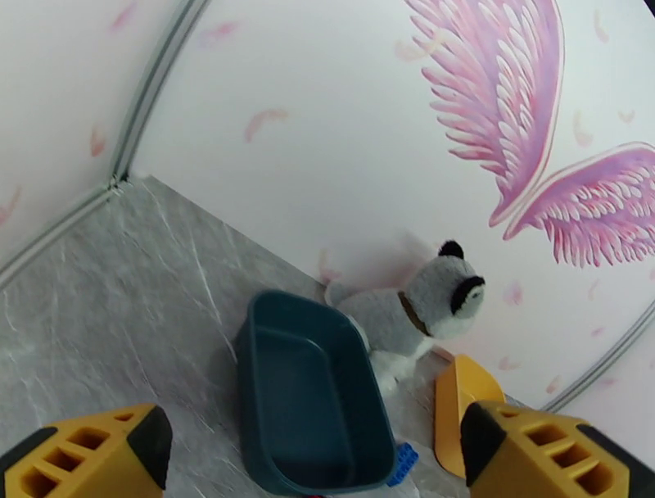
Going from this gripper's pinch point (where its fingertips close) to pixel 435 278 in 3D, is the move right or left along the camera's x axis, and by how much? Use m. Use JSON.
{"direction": "right", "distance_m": 0.148}

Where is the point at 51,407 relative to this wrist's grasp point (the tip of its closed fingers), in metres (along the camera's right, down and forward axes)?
(-0.237, 0.084, 0.115)

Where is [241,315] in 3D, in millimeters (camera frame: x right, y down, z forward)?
(-100, 77, 441)

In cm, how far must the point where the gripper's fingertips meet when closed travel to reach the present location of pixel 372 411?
31.6

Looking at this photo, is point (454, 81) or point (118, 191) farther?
point (118, 191)

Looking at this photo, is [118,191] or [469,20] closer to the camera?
[469,20]

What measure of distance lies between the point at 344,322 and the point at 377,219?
18.1cm

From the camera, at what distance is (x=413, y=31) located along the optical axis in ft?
1.301

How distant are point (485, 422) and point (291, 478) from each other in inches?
11.76

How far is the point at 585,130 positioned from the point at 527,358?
0.517 metres

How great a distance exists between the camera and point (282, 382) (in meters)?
0.395

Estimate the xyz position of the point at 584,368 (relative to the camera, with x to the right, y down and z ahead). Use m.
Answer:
(0.726, 0.303, 0.672)

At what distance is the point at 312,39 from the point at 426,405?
23.65 inches

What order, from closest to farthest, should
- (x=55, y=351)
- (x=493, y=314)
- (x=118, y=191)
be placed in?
(x=55, y=351) → (x=118, y=191) → (x=493, y=314)

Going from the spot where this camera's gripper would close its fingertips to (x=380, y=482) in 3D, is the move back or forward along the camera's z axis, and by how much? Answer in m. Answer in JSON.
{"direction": "forward", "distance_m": 0.189}

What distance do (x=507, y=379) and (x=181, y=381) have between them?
0.731 meters

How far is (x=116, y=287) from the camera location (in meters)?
0.347

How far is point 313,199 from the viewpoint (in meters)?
0.538

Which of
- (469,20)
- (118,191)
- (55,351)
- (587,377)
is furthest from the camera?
(587,377)

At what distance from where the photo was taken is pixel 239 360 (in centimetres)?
36.7

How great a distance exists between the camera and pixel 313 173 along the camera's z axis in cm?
51.8

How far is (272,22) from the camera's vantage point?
40.8cm

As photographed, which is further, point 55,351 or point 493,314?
point 493,314

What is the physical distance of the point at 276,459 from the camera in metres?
0.309

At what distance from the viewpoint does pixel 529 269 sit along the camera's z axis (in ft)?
1.823

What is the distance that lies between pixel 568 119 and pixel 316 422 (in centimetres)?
60.0

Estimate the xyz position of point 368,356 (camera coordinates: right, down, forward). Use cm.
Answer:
(6.3, 12.5, 41.9)
